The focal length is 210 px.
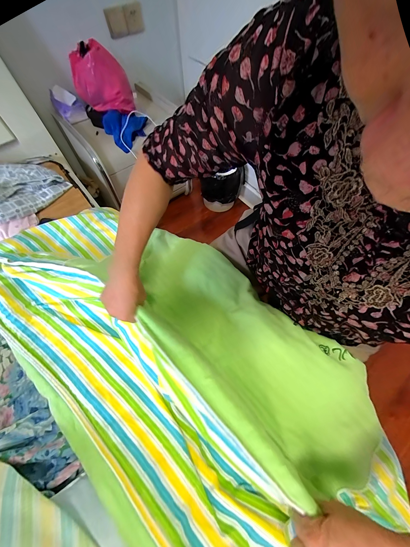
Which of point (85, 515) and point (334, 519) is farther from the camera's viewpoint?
point (85, 515)

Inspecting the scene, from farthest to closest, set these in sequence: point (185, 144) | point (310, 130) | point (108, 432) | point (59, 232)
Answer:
point (59, 232)
point (108, 432)
point (185, 144)
point (310, 130)

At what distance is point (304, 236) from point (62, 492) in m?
0.57

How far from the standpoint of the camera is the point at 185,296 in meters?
0.51

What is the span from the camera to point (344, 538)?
0.747 feet

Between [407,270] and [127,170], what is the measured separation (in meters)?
1.04

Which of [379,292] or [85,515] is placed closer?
[379,292]

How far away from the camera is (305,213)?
247mm

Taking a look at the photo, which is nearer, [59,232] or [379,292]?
[379,292]

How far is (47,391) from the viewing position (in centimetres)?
44.5

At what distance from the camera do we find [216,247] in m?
0.54

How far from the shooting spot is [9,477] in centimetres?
34.1

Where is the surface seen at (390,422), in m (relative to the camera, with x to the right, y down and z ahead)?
(0.730, 0.586, 0.830)

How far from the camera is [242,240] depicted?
0.52 m

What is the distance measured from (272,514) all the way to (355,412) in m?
0.22

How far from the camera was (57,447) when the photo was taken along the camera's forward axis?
1.346 feet

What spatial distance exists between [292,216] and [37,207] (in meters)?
0.87

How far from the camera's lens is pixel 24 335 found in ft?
1.69

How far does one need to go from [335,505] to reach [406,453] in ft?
2.75

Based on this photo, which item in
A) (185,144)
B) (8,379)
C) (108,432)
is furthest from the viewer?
(8,379)

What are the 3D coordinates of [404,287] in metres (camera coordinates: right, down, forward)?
(0.218, 0.015, 0.230)

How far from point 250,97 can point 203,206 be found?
1139 millimetres

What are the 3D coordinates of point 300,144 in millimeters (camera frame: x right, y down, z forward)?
(93, -126, 205)
